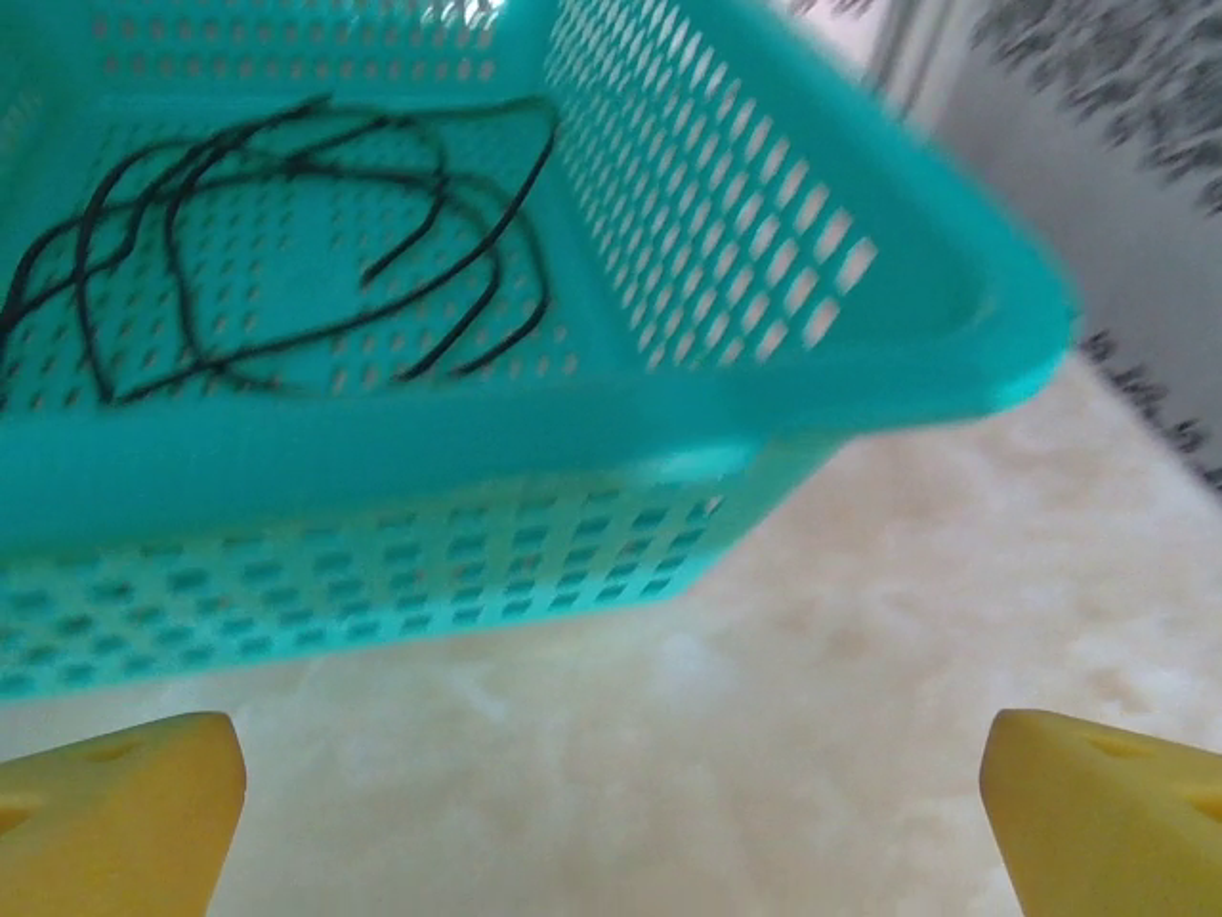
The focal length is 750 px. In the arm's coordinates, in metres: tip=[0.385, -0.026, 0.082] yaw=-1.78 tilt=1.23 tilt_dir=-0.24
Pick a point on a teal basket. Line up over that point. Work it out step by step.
Teal basket: at (783, 281)
Spot straight below the gripper: (583, 906)
Gap right in the image ≈ 0.037 m
Gap up in the image ≈ 0.104 m
Image right, in the arm's axes = (cos(yaw), sin(yaw)) = (cos(-1.78), sin(-1.78)) = (-0.208, -0.978)
Image up, in the arm's axes = (-sin(yaw), cos(yaw)) = (0.978, -0.208)
Move = gap right · image right + gap up · image up = 0.037 · (-0.208, -0.978) + 0.104 · (0.978, -0.208) = (0.094, -0.058) m
Target = tip + move = (0.385, -0.026) + (0.094, -0.058) = (0.479, -0.084) m
Length of the move = √(0.094² + (-0.058)²) = 0.110 m
Already lined up (within 0.02 m)? 0.110 ≥ 0.02, so no
